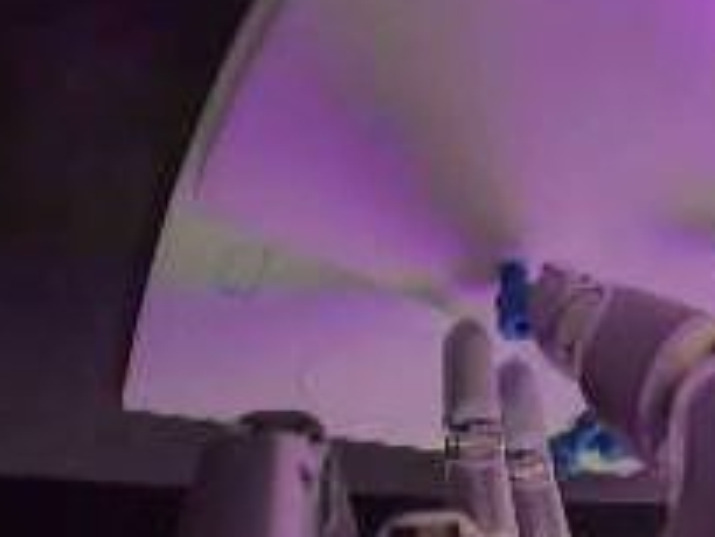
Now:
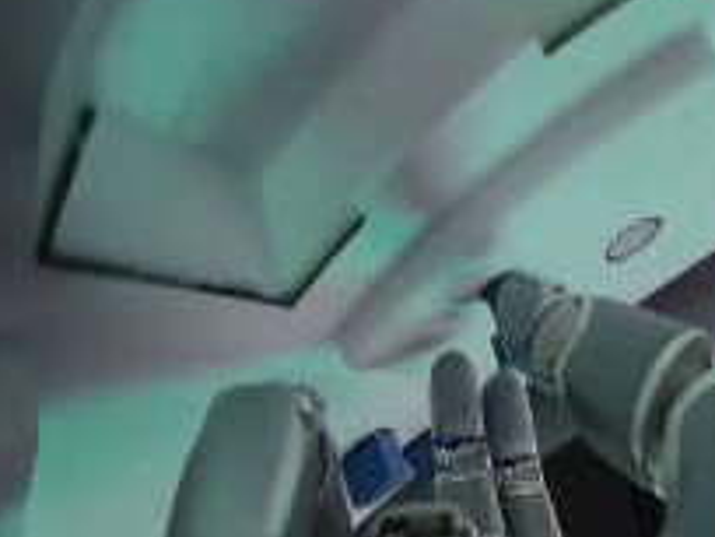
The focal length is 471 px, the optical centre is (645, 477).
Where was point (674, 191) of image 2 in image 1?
out of view
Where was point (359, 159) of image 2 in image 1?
out of view
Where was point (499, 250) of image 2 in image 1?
out of view
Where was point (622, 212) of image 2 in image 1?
out of view
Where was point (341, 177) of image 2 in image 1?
out of view
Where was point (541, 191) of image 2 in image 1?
out of view
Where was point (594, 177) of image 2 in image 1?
out of view
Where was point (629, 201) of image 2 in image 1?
out of view
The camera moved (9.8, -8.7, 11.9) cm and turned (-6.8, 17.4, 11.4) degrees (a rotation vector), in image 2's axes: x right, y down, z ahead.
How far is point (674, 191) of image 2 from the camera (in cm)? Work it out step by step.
Same point in image 1: out of view, so can't triangulate
Estimated depth ≈ 15.0 cm
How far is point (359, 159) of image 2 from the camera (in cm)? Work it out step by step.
Same point in image 1: out of view, so can't triangulate
Estimated depth ≈ 5.0 cm
